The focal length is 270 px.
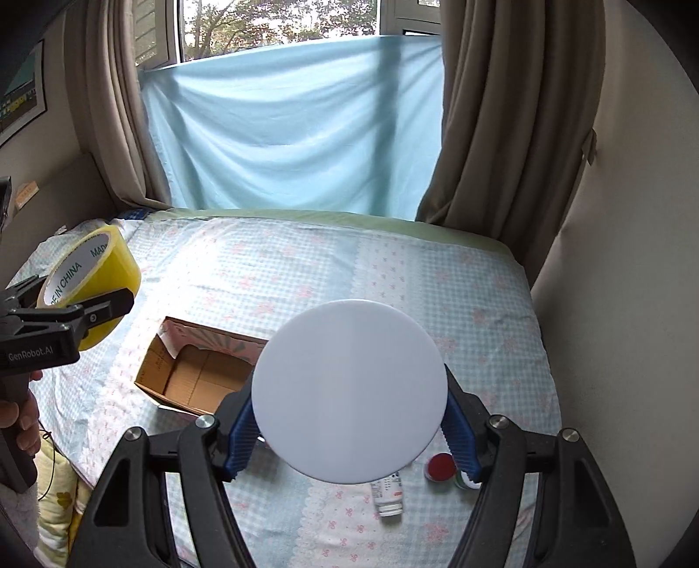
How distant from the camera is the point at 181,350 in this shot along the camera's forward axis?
54.2 centimetres

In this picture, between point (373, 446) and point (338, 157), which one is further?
point (338, 157)

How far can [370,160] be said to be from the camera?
2.994 ft

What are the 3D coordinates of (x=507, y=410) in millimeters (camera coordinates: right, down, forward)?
(328, 231, 455)

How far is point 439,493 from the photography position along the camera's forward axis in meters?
0.369

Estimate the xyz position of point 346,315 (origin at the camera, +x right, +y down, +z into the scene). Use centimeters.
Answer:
(-0.1, 0.5, 9.4)

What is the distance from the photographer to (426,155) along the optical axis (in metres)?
0.853

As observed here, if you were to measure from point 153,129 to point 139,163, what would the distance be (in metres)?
0.196

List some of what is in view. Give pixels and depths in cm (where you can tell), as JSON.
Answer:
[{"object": "blue sheet", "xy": [288, 131], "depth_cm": 85.8}, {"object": "white-lidded jar", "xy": [350, 389], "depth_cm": 8.0}, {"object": "red lid", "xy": [440, 466], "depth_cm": 37.3}, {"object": "wall", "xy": [634, 262]}, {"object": "checked bedspread", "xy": [350, 271], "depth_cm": 70.1}, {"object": "small white bottle", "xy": [387, 496], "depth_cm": 34.3}]

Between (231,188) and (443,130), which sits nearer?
(443,130)

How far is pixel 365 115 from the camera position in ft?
2.552

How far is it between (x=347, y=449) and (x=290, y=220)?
853mm

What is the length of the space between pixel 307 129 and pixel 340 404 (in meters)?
1.032

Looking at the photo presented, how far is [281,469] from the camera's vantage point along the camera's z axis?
40.6 centimetres

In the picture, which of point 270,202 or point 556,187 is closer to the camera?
point 556,187

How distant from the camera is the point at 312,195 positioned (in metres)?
1.070

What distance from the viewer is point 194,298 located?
0.648 metres

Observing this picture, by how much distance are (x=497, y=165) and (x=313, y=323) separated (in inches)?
31.88
